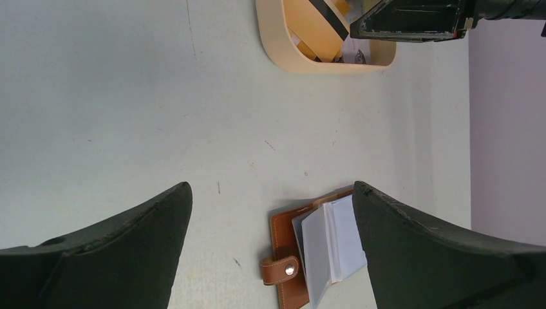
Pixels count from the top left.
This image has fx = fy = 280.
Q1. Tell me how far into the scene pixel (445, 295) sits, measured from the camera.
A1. around 6.9 cm

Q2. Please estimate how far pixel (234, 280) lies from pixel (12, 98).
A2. around 20.6 cm

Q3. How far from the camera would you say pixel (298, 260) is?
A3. around 27.4 cm

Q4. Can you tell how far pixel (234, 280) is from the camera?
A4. around 24.7 cm

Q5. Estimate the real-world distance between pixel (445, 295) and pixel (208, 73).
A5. around 22.1 cm

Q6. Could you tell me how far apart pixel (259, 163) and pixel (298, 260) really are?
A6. around 10.4 cm

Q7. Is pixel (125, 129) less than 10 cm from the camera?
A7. no

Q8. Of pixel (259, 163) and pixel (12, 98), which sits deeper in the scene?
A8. pixel (259, 163)

